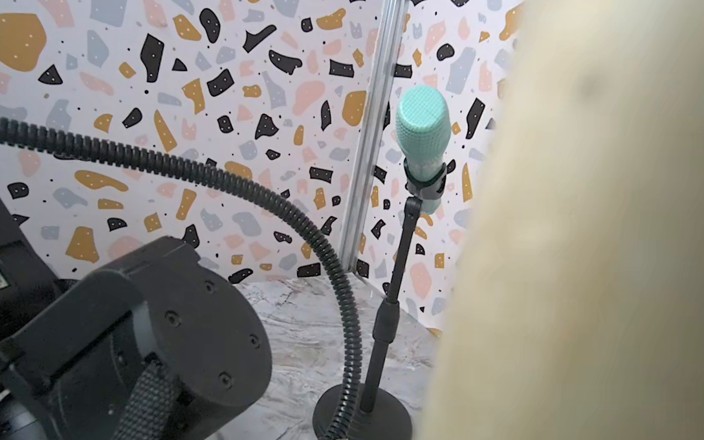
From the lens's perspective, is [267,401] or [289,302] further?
[289,302]

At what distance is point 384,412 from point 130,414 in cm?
39.4

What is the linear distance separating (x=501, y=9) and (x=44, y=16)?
611 millimetres

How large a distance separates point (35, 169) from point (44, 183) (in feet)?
0.06

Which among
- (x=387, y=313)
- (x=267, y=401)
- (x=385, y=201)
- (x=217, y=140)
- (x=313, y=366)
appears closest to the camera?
(x=387, y=313)

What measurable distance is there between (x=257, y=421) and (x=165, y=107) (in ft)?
1.49

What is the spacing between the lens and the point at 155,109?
680 millimetres

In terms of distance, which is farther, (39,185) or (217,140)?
(217,140)

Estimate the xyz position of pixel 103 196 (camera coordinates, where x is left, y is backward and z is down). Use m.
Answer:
(0.362, -0.673, -0.029)

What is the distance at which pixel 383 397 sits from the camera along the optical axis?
1.682 feet

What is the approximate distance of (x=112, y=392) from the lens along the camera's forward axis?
14.9cm

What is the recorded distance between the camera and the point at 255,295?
0.73 meters

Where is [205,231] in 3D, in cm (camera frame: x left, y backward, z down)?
(25.0, -77.3, 2.1)

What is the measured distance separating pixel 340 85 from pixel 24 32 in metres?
0.45

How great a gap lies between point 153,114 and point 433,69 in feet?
1.49

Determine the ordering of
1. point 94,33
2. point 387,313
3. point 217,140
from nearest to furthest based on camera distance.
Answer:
point 387,313 < point 94,33 < point 217,140

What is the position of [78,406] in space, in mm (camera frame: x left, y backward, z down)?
(94, -153, 61)

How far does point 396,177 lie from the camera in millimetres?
840

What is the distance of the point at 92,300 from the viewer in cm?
15.0

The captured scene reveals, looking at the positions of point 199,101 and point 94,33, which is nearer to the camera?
point 94,33

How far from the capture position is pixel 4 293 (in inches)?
7.48

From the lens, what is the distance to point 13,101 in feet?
1.94

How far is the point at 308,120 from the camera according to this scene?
818 millimetres
